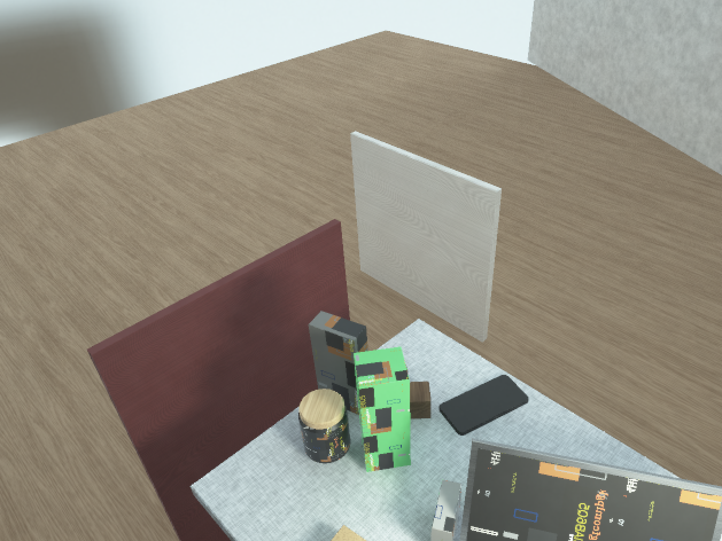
the cube seen at (420, 400) camera distance - 99.1 cm
estimated depth of the box seen at (383, 408) - 84.9 cm
camera depth of the phone seen at (482, 405) - 102.1 cm
the jar seen at (324, 425) camera range - 89.8 cm
the spot at (223, 321) depth estimate - 118.3 cm
the spot at (503, 515) depth from viewpoint - 76.2 cm
the spot at (352, 312) depth - 266.2 cm
greater camera distance (the spot at (359, 279), the spot at (486, 408)) - the spot at (359, 279)
